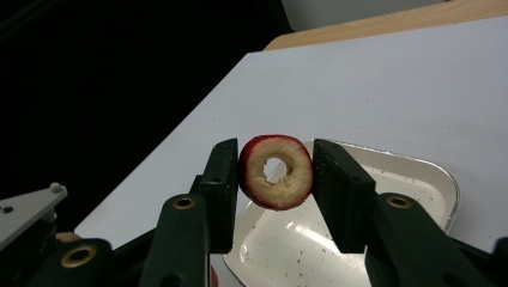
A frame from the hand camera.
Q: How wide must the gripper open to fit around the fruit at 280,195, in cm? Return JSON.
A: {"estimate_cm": 2.3}
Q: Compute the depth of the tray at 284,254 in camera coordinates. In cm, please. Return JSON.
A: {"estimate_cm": 21.7}
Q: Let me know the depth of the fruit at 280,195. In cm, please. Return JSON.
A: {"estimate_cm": 8.2}
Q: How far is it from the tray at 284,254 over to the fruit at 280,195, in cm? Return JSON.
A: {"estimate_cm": 15.6}
